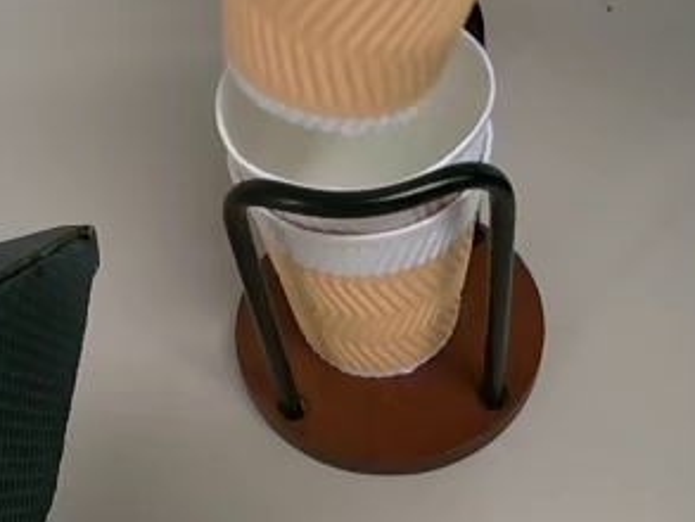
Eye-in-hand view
How much distance separates the camera from the spot at pixel 302,155? 23.8 cm.
How far off is the spot at pixel 36,489 from whoever took this picture? 8.4 cm.
How much distance separates the camera from the spot at pixel 219,328? 32.8 cm.
From where this photo was taken, how far away is the spot at pixel 10,425? 7.8 cm.
With the spot at pixel 10,437 as zero, what's the depth of the spot at pixel 375,520? 21.1 cm.
Camera-to-nested cup seen at 364,293 range? 25.6 cm.
